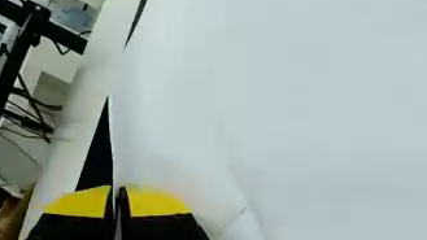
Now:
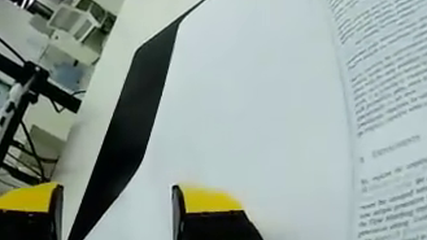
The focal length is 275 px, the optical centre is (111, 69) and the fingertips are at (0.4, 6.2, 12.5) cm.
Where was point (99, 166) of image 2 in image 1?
[106, 116]
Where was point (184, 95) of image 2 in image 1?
[210, 26]
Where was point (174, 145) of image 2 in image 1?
[201, 85]
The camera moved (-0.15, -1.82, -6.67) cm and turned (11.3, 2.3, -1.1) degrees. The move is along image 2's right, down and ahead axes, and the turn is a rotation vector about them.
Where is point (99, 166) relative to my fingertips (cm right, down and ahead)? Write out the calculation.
Same point in image 1: (106, 116)
Lens distortion: too large to triangulate
Depth by eye ≈ 32.4 cm
Right of the camera ≈ -1.6 cm
Down from the camera ≈ 12.0 cm
From the fingertips = (right, down, depth) - fingertips = (-1.6, 12.0, 32.4) - (0.4, 6.2, 12.5) = (-2.0, 5.8, 19.9) cm
Would the fingertips close on that exact spot? no
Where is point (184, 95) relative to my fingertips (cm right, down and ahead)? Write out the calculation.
Same point in image 1: (210, 26)
Lens distortion: too large to triangulate
Depth by eye ≈ 24.4 cm
Right of the camera ≈ 6.7 cm
Down from the camera ≈ 2.3 cm
From the fingertips = (right, down, depth) - fingertips = (6.7, 2.3, 24.4) - (0.4, 6.2, 12.5) = (6.3, -3.9, 11.9) cm
Would the fingertips close on that exact spot? no
